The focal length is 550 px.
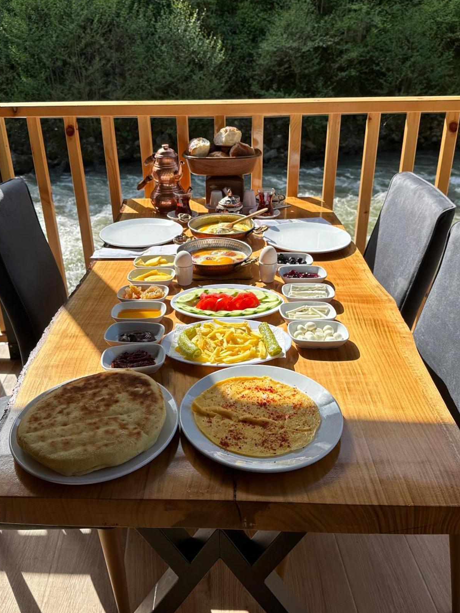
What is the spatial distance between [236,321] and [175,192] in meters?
0.96

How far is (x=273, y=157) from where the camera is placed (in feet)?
36.9

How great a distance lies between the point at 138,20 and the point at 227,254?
39.5 ft

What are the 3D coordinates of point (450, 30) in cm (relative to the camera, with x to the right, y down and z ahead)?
(492, -617, 1234)

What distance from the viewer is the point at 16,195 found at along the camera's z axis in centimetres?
186

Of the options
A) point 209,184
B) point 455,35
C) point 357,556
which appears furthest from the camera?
point 455,35

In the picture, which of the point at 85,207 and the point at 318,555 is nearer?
the point at 318,555

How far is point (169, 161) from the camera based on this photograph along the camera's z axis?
216 centimetres

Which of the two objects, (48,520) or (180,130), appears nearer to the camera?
(48,520)

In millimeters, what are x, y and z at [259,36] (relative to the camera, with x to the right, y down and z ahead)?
(674, -6182, 12546)

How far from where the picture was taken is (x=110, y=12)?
11985 mm

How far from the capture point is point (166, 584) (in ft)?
4.15

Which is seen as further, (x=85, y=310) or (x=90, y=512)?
(x=85, y=310)

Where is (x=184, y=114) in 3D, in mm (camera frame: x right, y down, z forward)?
(-203, -859, 2448)

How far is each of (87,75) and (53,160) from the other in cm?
277

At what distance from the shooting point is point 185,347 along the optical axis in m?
1.25

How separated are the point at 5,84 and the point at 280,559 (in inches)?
524

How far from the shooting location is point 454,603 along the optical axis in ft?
5.12

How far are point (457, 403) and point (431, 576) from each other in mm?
634

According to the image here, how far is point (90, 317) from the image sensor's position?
4.70 ft

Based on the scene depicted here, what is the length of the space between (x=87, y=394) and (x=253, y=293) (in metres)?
0.61

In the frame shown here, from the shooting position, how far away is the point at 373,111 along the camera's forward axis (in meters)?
2.42

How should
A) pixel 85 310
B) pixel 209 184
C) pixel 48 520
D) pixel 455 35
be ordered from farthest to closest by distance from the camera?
pixel 455 35 → pixel 209 184 → pixel 85 310 → pixel 48 520
